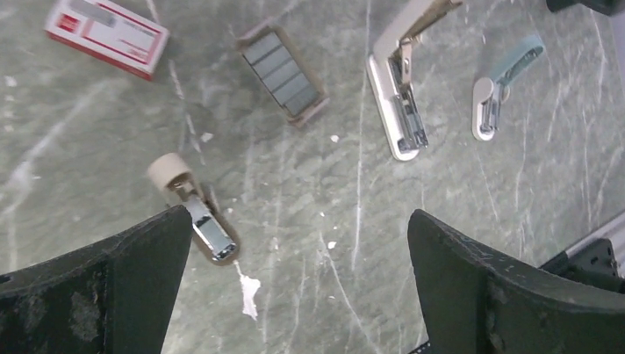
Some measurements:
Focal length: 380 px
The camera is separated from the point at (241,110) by 12.1 inches.
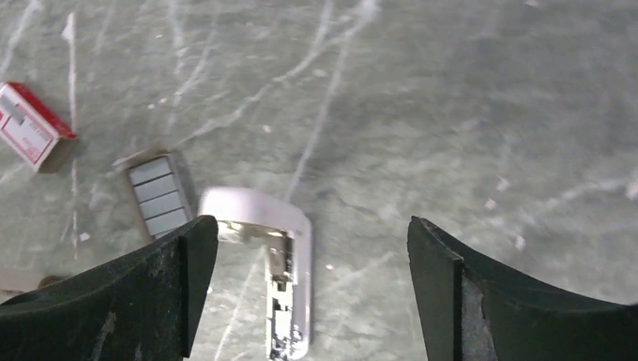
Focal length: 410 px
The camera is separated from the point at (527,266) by 10.5 inches.
